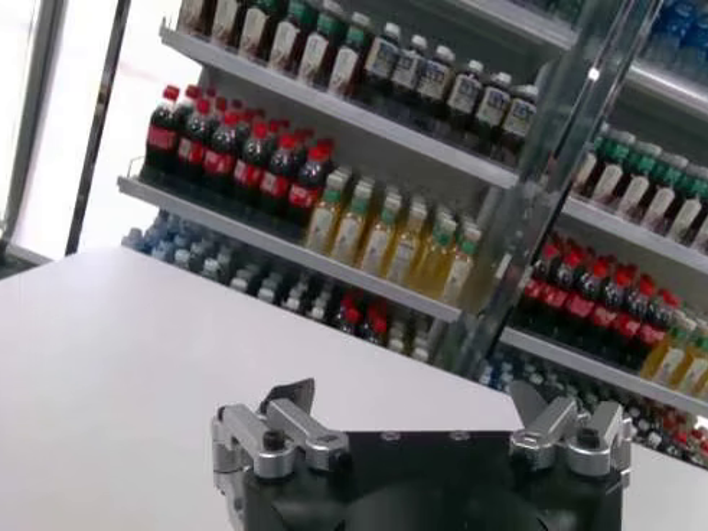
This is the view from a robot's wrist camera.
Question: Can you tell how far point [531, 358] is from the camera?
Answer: 140.1 cm

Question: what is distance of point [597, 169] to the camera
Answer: 113.4 cm

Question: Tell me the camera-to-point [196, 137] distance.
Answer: 114.7 cm

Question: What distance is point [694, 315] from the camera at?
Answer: 127.2 cm

